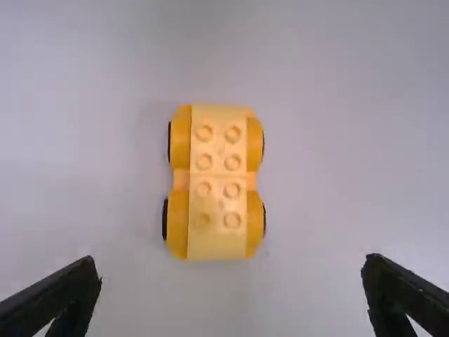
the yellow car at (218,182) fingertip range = 64 mm.
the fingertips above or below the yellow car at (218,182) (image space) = Below.
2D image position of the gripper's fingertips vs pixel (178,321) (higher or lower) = Higher.
